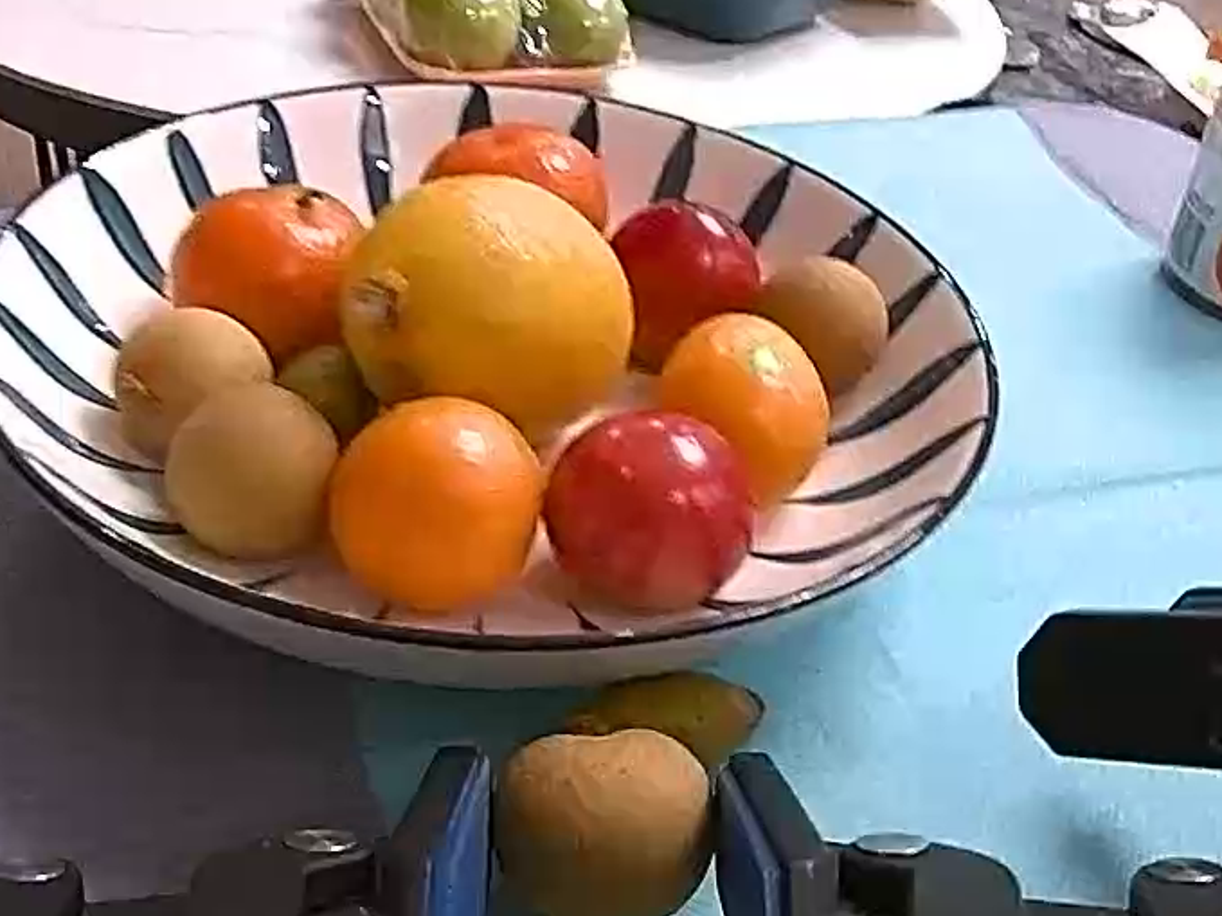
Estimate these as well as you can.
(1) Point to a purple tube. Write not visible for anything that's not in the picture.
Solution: not visible
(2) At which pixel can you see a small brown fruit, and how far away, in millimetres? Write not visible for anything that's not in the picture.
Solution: [602, 828], 140 millimeters
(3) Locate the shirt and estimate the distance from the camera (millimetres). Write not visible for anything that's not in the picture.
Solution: not visible
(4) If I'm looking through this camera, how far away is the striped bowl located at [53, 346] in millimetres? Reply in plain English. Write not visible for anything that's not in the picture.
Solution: I'd say 225 millimeters.
